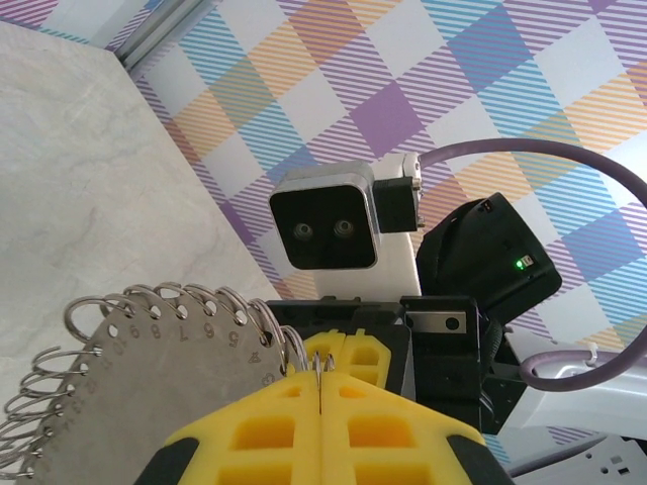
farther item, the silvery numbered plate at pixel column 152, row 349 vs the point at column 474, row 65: the point at column 474, row 65
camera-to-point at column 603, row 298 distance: 0.64 meters
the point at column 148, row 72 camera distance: 0.70 meters
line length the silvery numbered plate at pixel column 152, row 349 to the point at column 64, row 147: 0.39 meters
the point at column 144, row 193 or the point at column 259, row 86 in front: the point at column 144, row 193
